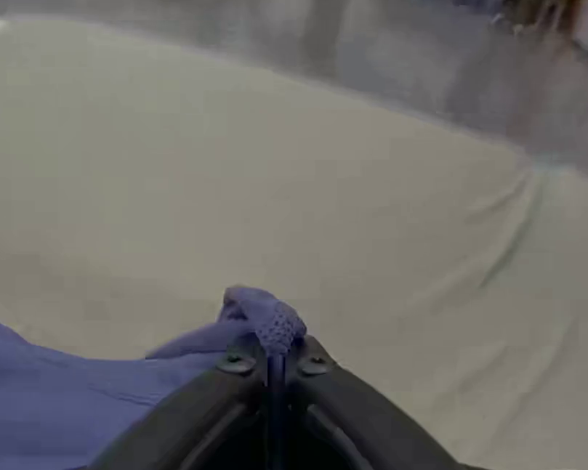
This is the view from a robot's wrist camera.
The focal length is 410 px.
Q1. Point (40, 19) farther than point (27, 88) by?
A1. It's 0.30 metres deeper.

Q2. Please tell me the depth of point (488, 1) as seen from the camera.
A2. About 4.58 metres from the camera.

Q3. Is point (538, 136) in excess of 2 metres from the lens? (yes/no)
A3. yes

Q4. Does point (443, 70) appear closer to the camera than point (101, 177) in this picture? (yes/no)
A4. no

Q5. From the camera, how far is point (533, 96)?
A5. Close to 2.91 metres.

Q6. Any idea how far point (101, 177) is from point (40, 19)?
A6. roughly 0.95 metres

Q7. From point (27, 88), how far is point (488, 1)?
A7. I'd say 5.73 metres.

